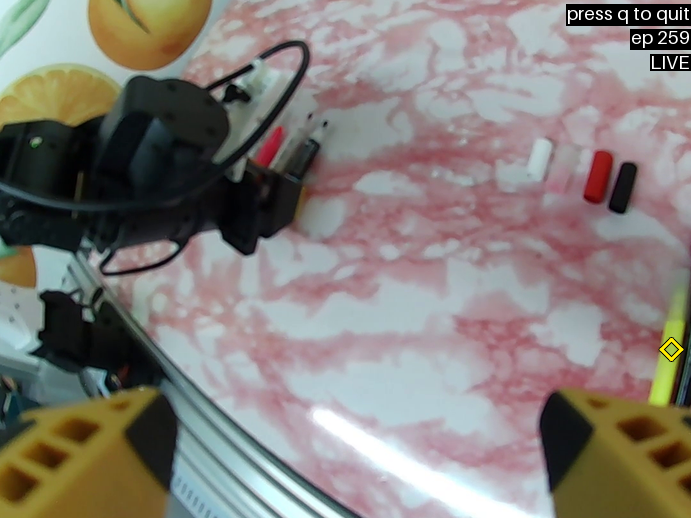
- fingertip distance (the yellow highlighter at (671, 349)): 23.1 centimetres
